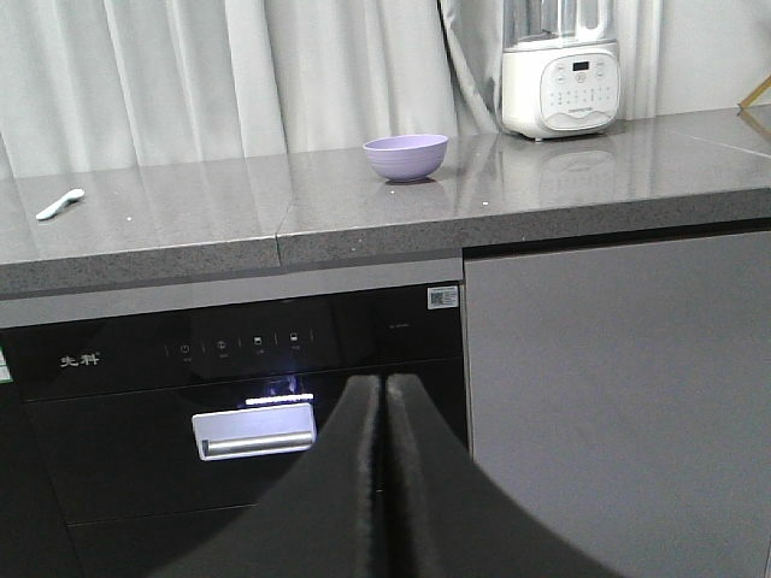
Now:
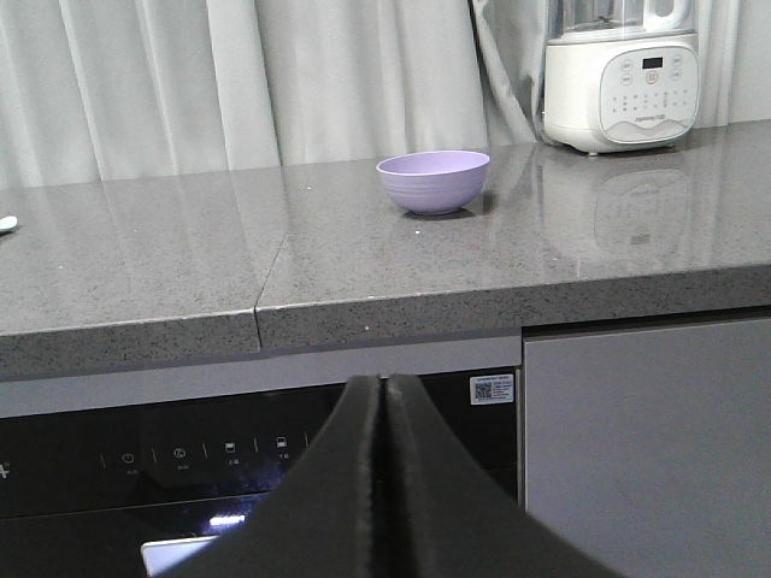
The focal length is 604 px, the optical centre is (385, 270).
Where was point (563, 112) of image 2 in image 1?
[515, 107]
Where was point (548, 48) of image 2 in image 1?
[505, 55]
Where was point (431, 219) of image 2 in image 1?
[404, 184]
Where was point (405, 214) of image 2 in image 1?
[385, 183]
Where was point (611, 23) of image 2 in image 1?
[552, 35]
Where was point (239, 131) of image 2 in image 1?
[253, 125]
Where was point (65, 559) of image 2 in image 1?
[135, 429]
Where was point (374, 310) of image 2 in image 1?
[358, 236]
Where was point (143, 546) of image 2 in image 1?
[193, 417]
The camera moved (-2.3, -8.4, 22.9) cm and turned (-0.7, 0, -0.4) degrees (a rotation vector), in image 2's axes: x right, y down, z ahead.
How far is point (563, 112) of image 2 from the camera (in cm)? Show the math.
Match in image 1: (515, 107)
Lens distortion: small
With the camera's turn undone = (515, 107) rotated by (0.7, 0, 0.4) degrees = (517, 100)
Parallax in x = 517 − 563 = -46 px
Pixels from centre = 517 − 385 = 132 px
Depth = (focal length × move right − pixels from centre × move ahead) / parallax = (604 × (-2.3) − 132 × 22.9) / (-46) = (-1389.2 − 3022.8) / (-46) = -4412 / (-46) = 95.9 cm
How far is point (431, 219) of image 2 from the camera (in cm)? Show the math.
Match in image 1: (404, 184)
Lens distortion: small
With the camera's turn undone = (404, 184) rotated by (0.7, 0, 0.4) degrees = (405, 177)
Parallax in y = 177 − 219 = -42 px
Pixels from centre = 177 − 270 = -93 px
Depth = (focal length × move down − pixels from centre × move ahead) / parallax = (604 × (-8.4) − (-93) × 22.9) / (-42) = (-5073.6 − (-2129.7)) / (-42) = -2943.9 / (-42) = 70.1 cm
